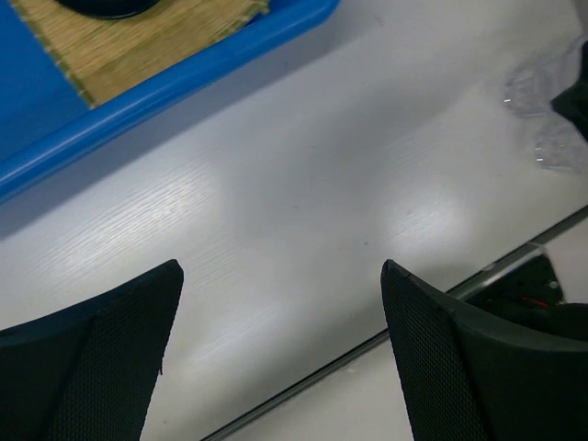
When the spot at [369, 119] and the spot at [508, 390] are compared by camera distance, the farther is the spot at [369, 119].
When the spot at [2, 244] and the spot at [548, 172] are compared by camera distance, the farther is the spot at [548, 172].
When the spot at [156, 109] and the spot at [253, 138] are compared by camera distance, the farther is the spot at [253, 138].
The camera is separated from the spot at [387, 172] by 17.1 inches.
The spot at [369, 119] and the spot at [253, 138] are 5.5 inches apart.
